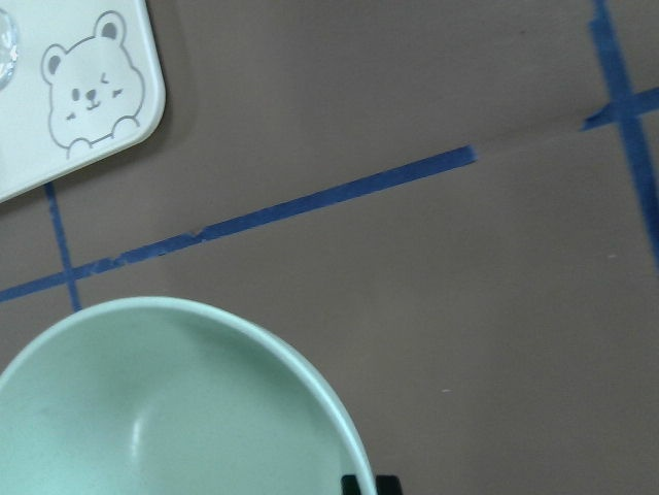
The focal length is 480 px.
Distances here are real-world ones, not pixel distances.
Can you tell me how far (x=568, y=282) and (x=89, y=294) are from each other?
0.341 meters

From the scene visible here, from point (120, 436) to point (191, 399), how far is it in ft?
0.110

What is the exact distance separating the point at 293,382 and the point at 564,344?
5.76 inches

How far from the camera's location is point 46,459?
0.607ft

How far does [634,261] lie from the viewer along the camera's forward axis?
22.9 cm

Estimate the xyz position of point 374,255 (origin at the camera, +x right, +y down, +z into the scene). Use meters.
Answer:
(0.026, 0.005, 0.282)

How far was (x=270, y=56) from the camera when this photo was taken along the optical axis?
0.301 m

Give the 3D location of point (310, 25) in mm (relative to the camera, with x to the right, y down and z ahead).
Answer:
(-12, -134, 289)

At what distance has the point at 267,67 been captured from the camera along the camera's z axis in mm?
303

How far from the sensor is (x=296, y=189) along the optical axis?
0.300 metres

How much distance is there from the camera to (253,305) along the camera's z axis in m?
0.318

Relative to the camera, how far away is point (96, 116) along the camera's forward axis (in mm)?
359

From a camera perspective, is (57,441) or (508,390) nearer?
(57,441)

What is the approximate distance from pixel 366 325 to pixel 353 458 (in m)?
0.124

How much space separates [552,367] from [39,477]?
23.8 cm

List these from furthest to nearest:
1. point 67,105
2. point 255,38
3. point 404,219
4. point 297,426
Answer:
1. point 67,105
2. point 255,38
3. point 404,219
4. point 297,426

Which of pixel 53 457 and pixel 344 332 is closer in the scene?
pixel 53 457

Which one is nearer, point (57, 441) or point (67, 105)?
point (57, 441)

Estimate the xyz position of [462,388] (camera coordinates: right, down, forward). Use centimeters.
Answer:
(7.4, 7.9, 26.6)

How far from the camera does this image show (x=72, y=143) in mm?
370

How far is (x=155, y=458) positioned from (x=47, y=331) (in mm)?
66

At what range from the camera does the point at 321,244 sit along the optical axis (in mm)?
295

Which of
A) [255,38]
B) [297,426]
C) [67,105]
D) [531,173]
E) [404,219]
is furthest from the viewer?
[67,105]
